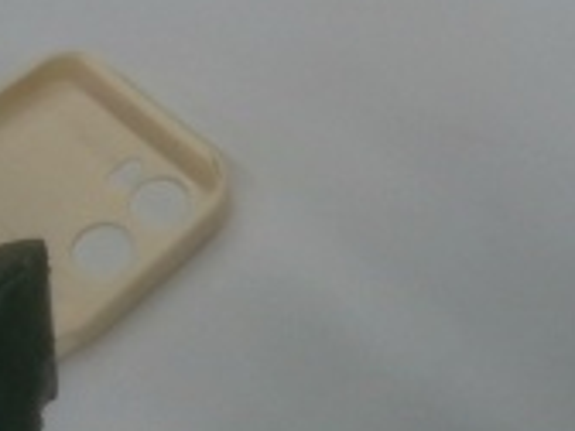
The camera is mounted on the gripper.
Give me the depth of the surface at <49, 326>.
9.4 cm
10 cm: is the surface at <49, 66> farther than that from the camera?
yes
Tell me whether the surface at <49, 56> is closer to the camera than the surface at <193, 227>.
no
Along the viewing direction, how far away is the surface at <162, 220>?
20.8 cm
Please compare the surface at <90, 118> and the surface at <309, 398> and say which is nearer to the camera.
the surface at <309, 398>
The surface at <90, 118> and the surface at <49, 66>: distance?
2.4 cm
